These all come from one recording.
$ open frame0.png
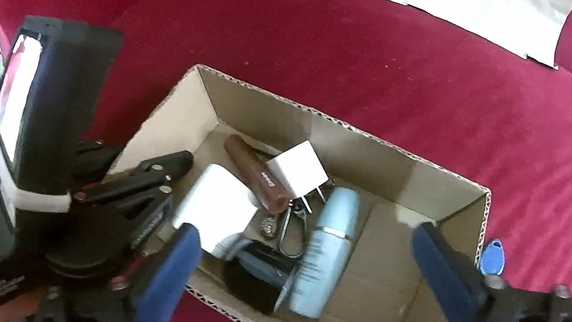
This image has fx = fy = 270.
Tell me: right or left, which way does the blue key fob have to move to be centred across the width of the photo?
Left.
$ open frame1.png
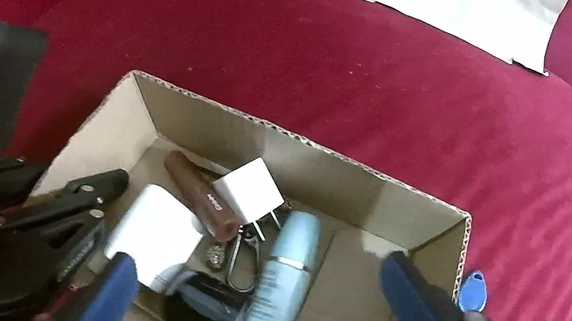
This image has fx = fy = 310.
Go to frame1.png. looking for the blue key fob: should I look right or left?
Right.
